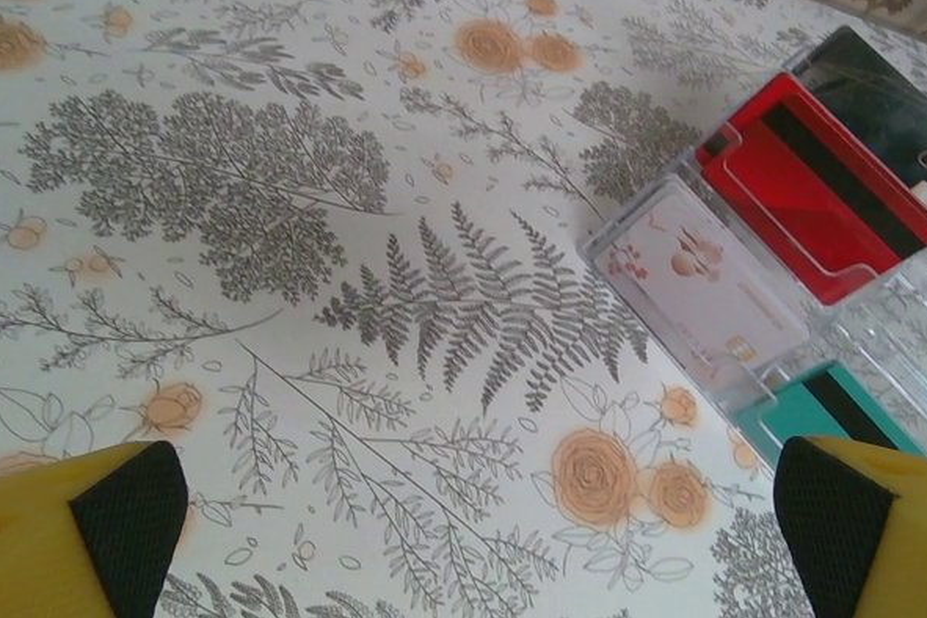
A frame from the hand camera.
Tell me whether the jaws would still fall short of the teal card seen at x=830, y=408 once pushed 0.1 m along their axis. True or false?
True

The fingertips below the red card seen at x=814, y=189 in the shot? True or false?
True.

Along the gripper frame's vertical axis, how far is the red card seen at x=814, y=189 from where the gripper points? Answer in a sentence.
In the tool frame, the vertical correction needed to align with the red card seen at x=814, y=189 is 0.024 m down.

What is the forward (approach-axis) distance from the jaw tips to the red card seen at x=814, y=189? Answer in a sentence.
Depth-wise, along the approach, the red card seen at x=814, y=189 lies in front of the fingers by 0.184 m.

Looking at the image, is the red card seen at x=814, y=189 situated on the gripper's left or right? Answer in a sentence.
To reach the red card seen at x=814, y=189, the hand has to go right.

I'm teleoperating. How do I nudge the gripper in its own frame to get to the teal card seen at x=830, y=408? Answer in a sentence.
In the end effector's own frame, reaching the teal card seen at x=830, y=408 takes a move of 0.157 m right, 0.108 m down and 0.138 m forward.

